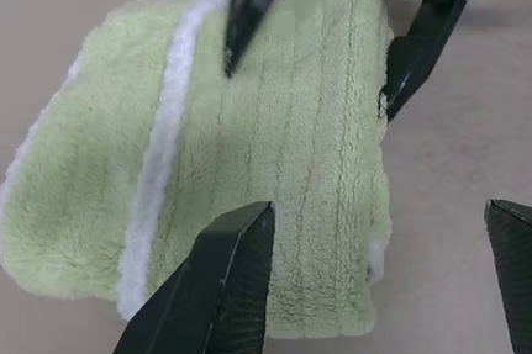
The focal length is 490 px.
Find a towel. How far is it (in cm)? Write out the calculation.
Pixel: (149, 144)
Endpoints: (19, 149), (381, 151)
Span in pixels = √((381 − 19)² + (151 − 149)²) = 362 px
Physical span ≈ 13.7 cm
Distance = focal length × physical span ÷ span in pixels = 490 × 13.7 ÷ 362 = 18.5 cm
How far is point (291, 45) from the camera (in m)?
0.19
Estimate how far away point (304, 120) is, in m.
0.17
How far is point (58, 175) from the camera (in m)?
0.17
